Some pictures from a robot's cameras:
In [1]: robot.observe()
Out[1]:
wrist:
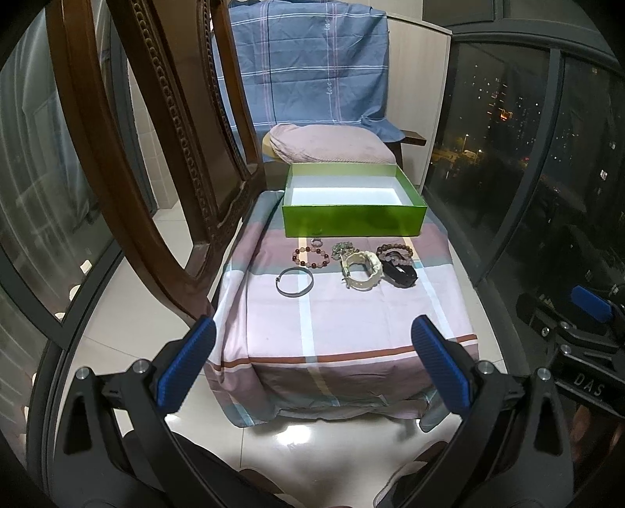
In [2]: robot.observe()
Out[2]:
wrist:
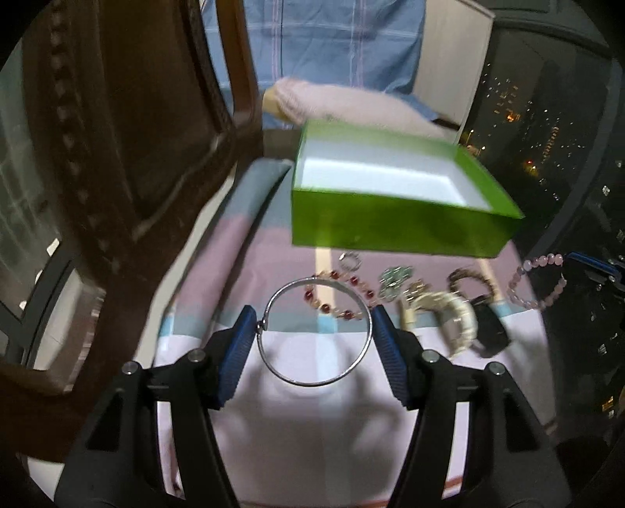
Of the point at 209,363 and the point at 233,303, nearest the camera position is the point at 209,363.
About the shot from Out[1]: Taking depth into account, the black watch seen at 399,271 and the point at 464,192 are 982 mm apart.
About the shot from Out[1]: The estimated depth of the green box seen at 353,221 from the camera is 439 mm.
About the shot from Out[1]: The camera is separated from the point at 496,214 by 787 mm.
